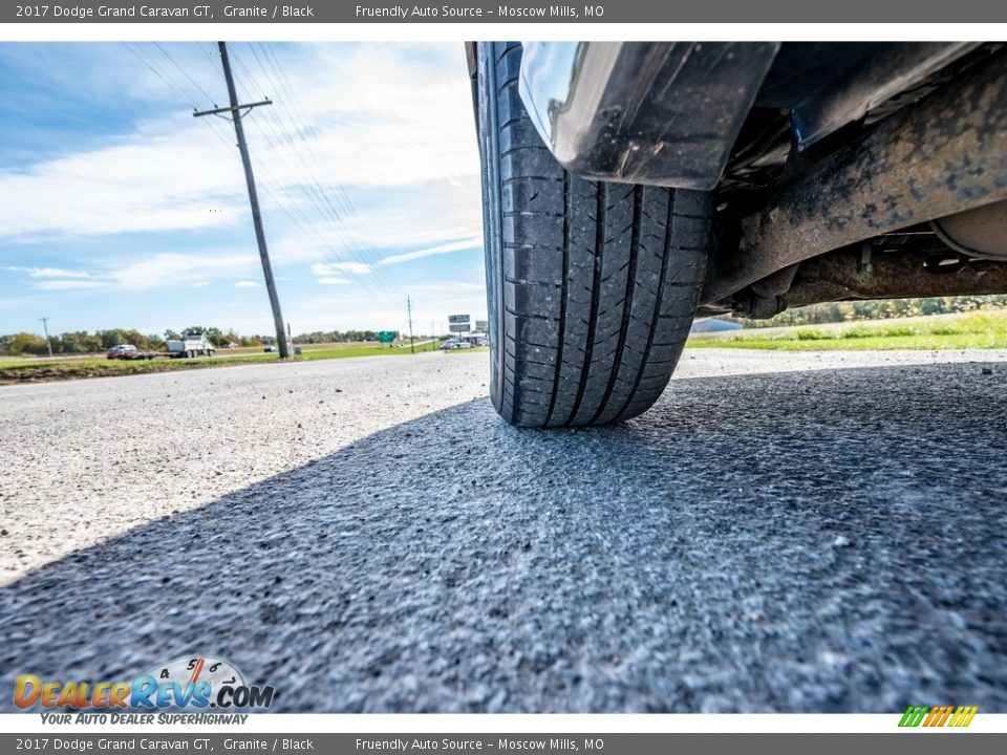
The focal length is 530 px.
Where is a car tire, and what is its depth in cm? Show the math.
Position in the image: (579, 272)
Edges: (507, 42), (623, 416)
Size in the image = √((623 − 507)² + (416 − 42)²) = 392 px
Physical size ≈ 42.0 cm
Depth = focal length × physical size ÷ size in the image = 530 × 42.0 ÷ 392 = 56.8 cm
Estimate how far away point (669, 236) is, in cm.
54.7
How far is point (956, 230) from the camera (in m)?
0.45
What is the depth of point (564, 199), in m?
0.52
